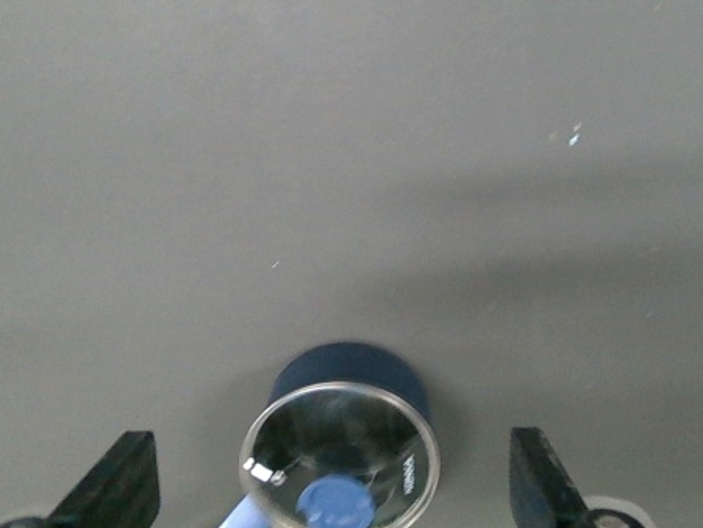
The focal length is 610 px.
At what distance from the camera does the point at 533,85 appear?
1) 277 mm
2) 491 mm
2
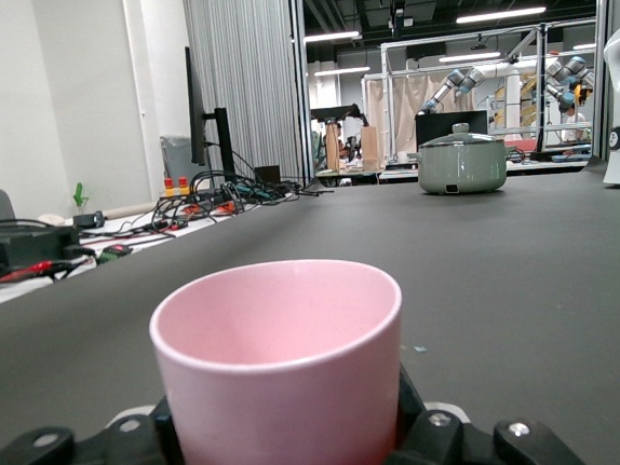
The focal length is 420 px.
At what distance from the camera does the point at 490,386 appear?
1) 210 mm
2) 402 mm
1
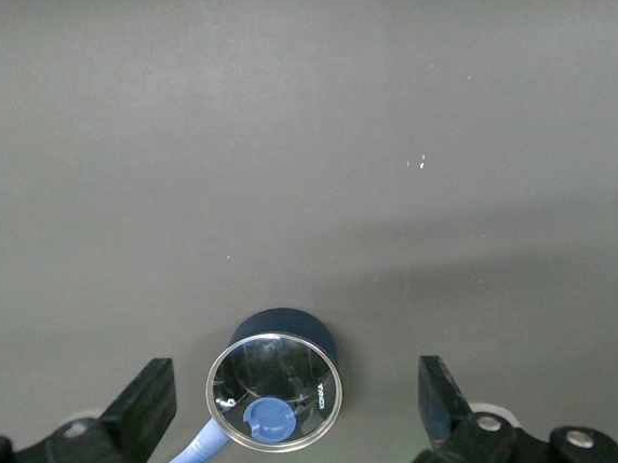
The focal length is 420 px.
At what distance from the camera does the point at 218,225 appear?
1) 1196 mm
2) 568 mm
2
